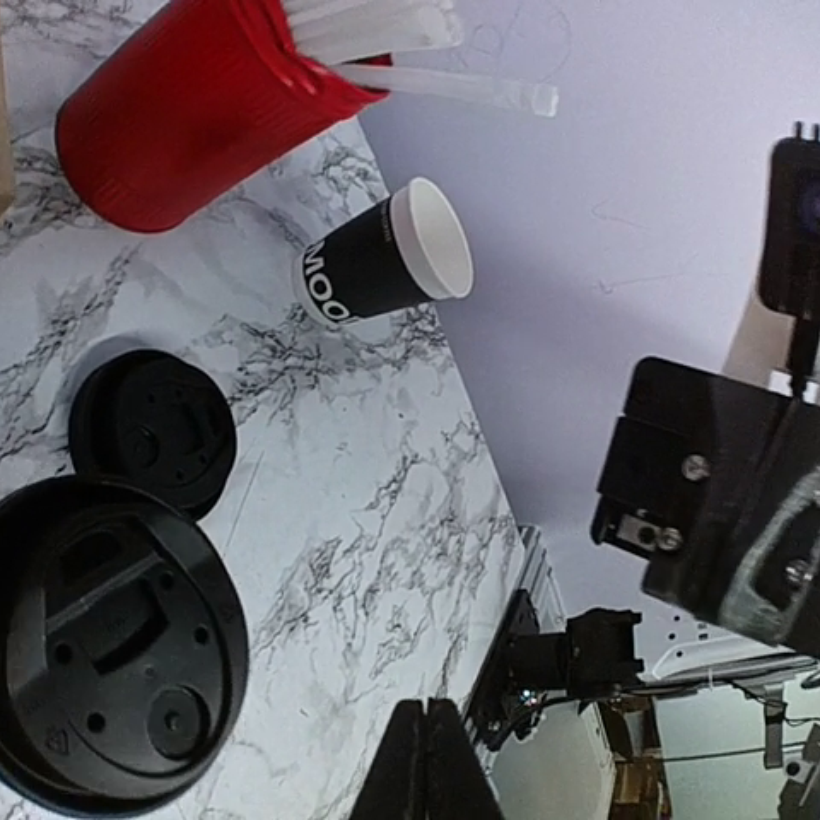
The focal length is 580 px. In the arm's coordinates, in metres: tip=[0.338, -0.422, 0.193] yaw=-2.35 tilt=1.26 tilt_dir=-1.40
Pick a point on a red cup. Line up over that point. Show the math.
Red cup: pixel (207, 94)
Going straight down, the gripper lands at: (184, 699)
Offset right in the image ~ -0.028 m (measured parallel to the ground, though from here the point appears right of the landing spot)
Offset up in the image ~ 0.224 m
Image right, in the arm's axes = (cos(yaw), sin(yaw)) = (cos(-2.35), sin(-2.35)) = (-0.703, -0.711)
Image up, in the arm's axes = (-sin(yaw), cos(yaw)) = (0.711, -0.703)
Move = offset right * image right + offset up * image up = -0.028 * (-0.703, -0.711) + 0.224 * (0.711, -0.703) = (0.179, -0.138) m
New position = tip + move = (0.338, -0.422) + (0.179, -0.138) = (0.517, -0.560) m
Distance to move = sqrt(0.179**2 + (-0.138)**2) = 0.226 m
Lined up to begin with (within 0.02 m)? 0.226 >= 0.02, so no
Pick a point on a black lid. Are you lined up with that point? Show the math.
Black lid: pixel (149, 419)
Going straight down, the gripper lands at: (184, 699)
Offset right in the image ~ 0.034 m (measured parallel to the ground, though from here the point appears left of the landing spot)
Offset up in the image ~ 0.115 m
Image right, in the arm's axes = (cos(yaw), sin(yaw)) = (cos(-2.35), sin(-2.35)) = (-0.703, -0.711)
Image up, in the arm's axes = (-sin(yaw), cos(yaw)) = (0.711, -0.703)
Move = offset right * image right + offset up * image up = 0.034 * (-0.703, -0.711) + 0.115 * (0.711, -0.703) = (0.058, -0.105) m
New position = tip + move = (0.338, -0.422) + (0.058, -0.105) = (0.396, -0.527) m
Distance to move = sqrt(0.058**2 + (-0.105)**2) = 0.120 m
Lined up (within 0.02 m)? 0.120 >= 0.02, so no
